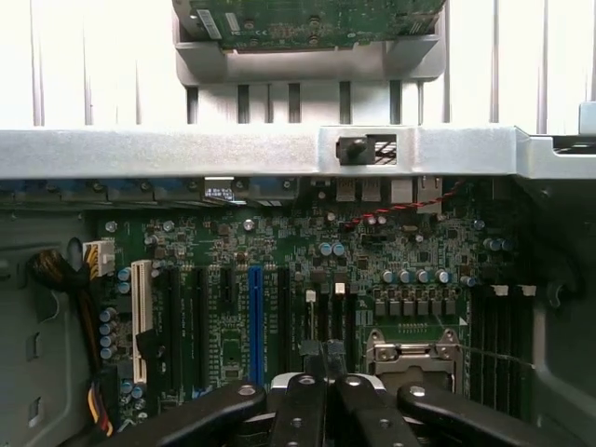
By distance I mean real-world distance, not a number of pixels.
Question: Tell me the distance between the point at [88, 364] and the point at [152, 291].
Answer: 7.1 centimetres

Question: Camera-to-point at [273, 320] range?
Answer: 27.1 centimetres

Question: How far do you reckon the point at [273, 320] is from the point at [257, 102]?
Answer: 16.7 centimetres

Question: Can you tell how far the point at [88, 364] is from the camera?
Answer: 26.6 centimetres

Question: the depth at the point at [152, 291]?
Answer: 26.8 centimetres

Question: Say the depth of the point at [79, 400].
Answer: 25.3 centimetres

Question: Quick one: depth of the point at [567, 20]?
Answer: 28.9 centimetres

